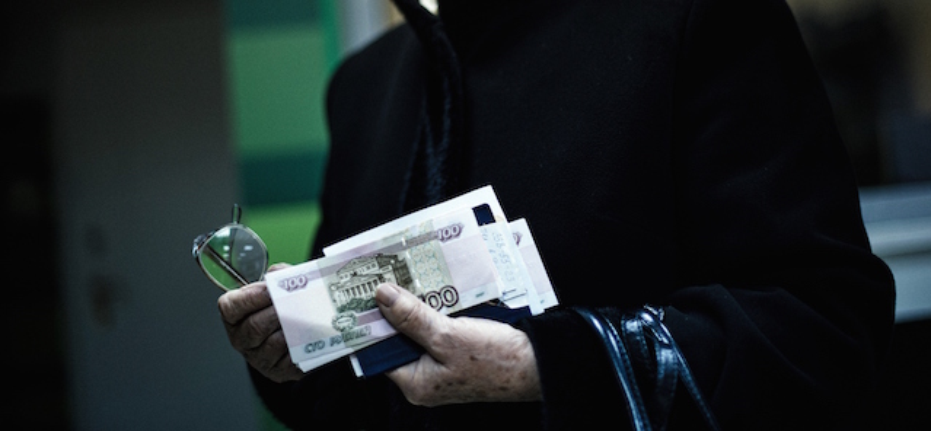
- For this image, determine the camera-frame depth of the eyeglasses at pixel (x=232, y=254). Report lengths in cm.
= 66.6
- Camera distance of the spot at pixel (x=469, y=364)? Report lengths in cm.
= 57.9
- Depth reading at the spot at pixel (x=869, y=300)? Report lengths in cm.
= 63.6
